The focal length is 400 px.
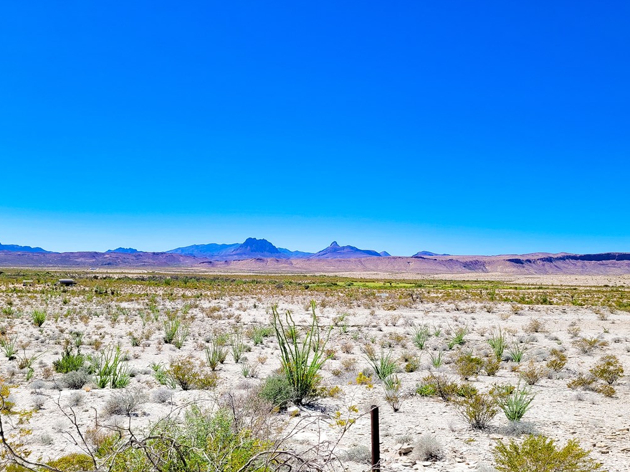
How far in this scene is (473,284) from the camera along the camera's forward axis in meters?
67.1

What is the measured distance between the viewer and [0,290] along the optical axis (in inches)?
1390

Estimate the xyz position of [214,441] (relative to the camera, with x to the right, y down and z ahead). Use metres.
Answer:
(-1.00, 2.05, 3.93)

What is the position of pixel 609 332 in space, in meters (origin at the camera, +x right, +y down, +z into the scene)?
(13.27, 4.36, 17.87)

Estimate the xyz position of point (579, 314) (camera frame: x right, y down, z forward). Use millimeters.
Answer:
(16958, 5047, 25425)

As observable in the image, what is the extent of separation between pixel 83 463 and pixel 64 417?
11.3 ft

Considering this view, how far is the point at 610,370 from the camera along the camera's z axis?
9543 millimetres

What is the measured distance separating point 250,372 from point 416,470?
6.18m

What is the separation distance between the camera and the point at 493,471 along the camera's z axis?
4961 millimetres

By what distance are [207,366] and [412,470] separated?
7.22 metres

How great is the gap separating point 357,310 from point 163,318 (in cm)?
1263

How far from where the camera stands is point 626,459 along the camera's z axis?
17.6 ft

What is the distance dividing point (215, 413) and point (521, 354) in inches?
400

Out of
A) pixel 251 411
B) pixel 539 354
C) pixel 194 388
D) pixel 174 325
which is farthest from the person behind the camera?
pixel 174 325

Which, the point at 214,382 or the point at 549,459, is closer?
the point at 549,459

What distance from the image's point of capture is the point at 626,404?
25.8 ft

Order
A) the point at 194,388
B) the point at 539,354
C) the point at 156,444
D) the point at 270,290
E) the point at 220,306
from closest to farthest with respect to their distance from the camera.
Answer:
the point at 156,444
the point at 194,388
the point at 539,354
the point at 220,306
the point at 270,290

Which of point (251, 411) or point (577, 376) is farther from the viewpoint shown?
point (577, 376)

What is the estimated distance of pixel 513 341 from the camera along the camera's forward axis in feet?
48.5

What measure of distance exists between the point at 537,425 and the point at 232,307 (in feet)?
76.0

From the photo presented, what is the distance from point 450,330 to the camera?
718 inches

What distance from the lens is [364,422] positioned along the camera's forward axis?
6.97 m
